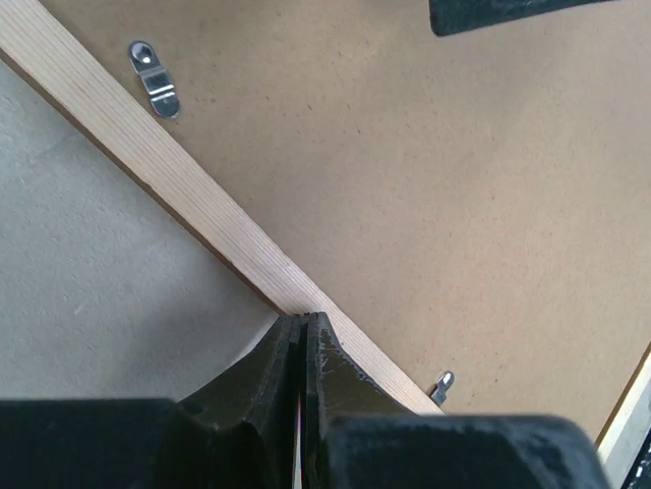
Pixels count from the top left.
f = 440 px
Order the spot at pixel <520, 100> and the spot at pixel <323, 113> by distance to the camera: which is closest?
A) the spot at pixel <520, 100>
B) the spot at pixel <323, 113>
B) the spot at pixel <323, 113>
what depth is the spot at pixel <130, 194> at
A) 5.4 in
B) 2.5 in
C) 3.7 in
A) 5.4 in
Distance from camera to the spot at pixel <500, 75>: does it exceed 5 in?
A) Yes
B) No
A) Yes
how far behind the spot at pixel <352, 155>, depth-wise, is the spot at pixel <622, 155>?
A) 0.8 in
B) 1.6 in
C) 3.3 in
D) 7.0 in
C) 3.3 in
From where this photo was taken, how far away is the spot at pixel <20, 148>?
A) 1.3 in
B) 0.7 in
C) 4.8 in
D) 2.5 in
C) 4.8 in
Give an estimate of the distance between the spot at pixel <622, 155> and the spot at pixel <20, 148>.
A) 7.5 in
B) 25.6 in
C) 11.3 in
D) 17.0 in
C) 11.3 in
Could you work out the distance between the spot at pixel <130, 194> and the spot at pixel <520, 100>?
A) 6.9 in
B) 11.2 in
A) 6.9 in
